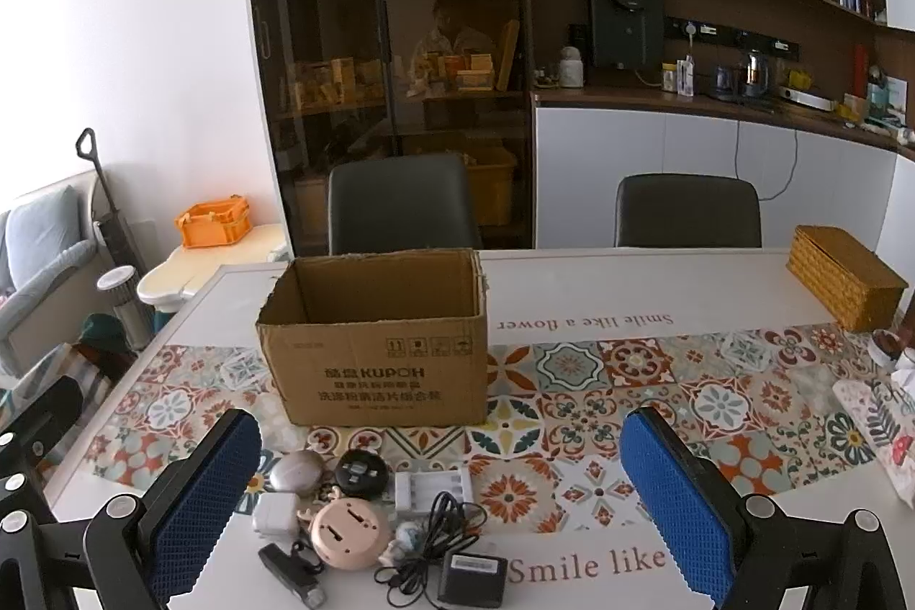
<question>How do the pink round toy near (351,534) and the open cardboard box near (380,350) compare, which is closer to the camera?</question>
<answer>The pink round toy is closer.</answer>
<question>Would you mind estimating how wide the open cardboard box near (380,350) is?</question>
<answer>It measures about 22.7 cm.</answer>
